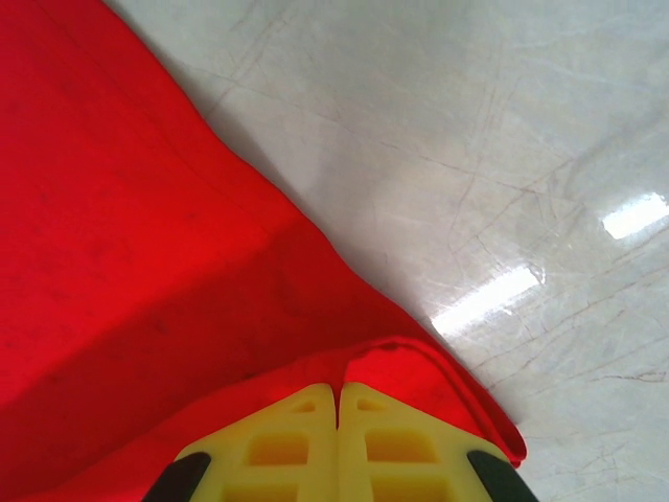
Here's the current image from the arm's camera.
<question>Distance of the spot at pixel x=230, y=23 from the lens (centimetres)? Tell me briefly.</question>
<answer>Roughly 10.2 centimeters.</answer>
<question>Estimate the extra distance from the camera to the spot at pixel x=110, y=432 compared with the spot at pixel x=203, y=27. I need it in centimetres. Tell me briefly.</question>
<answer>About 5.8 centimeters.</answer>
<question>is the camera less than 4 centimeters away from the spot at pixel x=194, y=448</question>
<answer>Nope.</answer>
